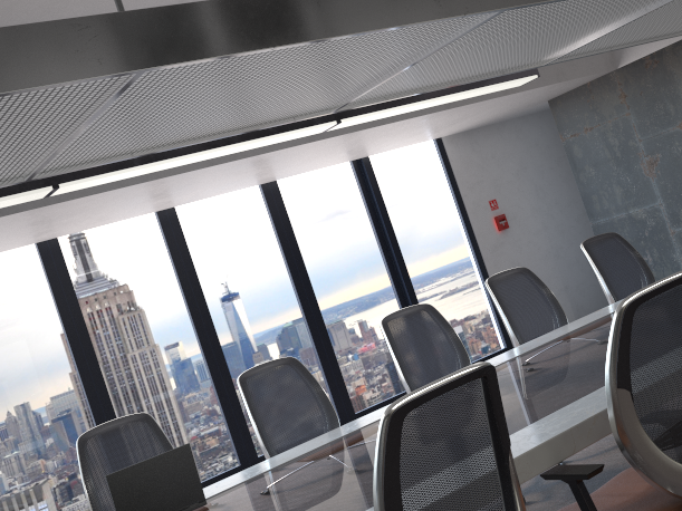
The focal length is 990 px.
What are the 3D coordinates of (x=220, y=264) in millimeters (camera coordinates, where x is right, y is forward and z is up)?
(-1136, 9322, -89)

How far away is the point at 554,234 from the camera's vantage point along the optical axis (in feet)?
38.1

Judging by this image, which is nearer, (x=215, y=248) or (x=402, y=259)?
(x=215, y=248)

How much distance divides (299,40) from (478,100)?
18.5ft

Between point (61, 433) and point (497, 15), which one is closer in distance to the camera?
point (497, 15)

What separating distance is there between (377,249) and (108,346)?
3.08 metres

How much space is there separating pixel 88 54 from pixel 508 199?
8.79 meters

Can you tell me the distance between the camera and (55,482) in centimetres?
813

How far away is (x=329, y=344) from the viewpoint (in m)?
9.77

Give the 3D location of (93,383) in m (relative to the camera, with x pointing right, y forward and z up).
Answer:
(-2.11, 8.44, -1.09)

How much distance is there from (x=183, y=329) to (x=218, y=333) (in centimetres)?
34

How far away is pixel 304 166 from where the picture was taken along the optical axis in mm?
9215

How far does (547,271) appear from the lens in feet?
37.5

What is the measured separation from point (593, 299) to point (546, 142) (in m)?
1.95

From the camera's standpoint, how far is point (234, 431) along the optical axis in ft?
29.7

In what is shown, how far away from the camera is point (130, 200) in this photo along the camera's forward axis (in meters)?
7.56

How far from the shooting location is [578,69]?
9602 millimetres

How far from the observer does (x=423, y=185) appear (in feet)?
35.3

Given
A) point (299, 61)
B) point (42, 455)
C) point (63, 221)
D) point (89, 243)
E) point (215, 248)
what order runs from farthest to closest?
point (215, 248)
point (89, 243)
point (42, 455)
point (63, 221)
point (299, 61)

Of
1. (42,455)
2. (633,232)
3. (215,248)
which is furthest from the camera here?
(633,232)

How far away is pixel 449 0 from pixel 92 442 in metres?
2.74

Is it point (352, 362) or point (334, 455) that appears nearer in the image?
point (334, 455)

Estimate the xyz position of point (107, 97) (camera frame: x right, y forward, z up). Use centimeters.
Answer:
(-78, 328, 52)
